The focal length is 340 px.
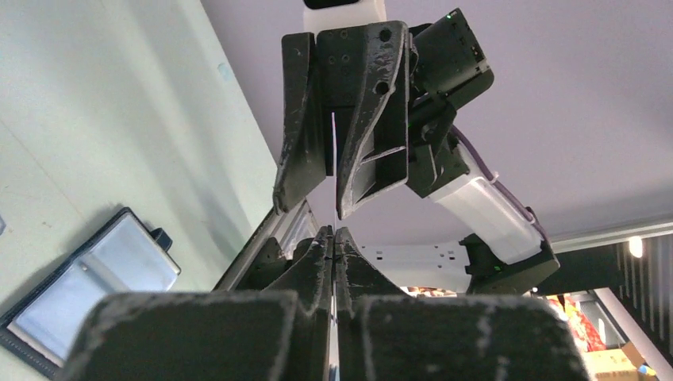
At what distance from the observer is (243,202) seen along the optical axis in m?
0.599

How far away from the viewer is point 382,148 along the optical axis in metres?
0.220

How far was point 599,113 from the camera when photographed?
638 millimetres

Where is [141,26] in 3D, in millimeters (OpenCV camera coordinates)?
(-277, -230, 474)

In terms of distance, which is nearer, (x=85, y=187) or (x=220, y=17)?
(x=85, y=187)

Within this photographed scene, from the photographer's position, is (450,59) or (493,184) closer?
(450,59)

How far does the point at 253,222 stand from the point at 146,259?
249 mm

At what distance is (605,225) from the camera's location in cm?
73.4

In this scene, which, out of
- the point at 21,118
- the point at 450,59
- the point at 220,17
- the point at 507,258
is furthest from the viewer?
the point at 220,17

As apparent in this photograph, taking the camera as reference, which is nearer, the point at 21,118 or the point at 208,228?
the point at 21,118

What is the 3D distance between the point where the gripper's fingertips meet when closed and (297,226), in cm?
62.5

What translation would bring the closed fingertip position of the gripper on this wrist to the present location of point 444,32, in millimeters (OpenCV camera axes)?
(85, -145, 119)

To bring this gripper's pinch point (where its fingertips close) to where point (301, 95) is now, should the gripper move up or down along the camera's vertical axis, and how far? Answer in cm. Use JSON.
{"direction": "up", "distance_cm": 7.8}

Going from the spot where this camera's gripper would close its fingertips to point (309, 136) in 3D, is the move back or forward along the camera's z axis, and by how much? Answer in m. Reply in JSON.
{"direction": "forward", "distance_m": 0.061}

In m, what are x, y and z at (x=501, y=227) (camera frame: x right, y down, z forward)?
(0.194, 0.044, 0.406)

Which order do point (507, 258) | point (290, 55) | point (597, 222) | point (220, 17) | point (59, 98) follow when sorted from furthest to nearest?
point (597, 222)
point (220, 17)
point (507, 258)
point (59, 98)
point (290, 55)

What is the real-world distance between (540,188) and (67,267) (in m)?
0.796

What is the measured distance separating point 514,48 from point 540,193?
0.310 meters

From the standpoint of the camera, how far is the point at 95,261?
32.2cm

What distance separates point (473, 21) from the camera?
0.608 meters

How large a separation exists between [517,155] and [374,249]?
393 mm

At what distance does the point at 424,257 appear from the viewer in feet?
1.620

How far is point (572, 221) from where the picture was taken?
0.745 metres

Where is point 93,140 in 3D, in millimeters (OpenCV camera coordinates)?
(-264, -54, 363)

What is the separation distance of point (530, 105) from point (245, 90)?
581mm

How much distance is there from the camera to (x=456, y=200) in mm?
377

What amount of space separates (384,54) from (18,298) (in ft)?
1.099
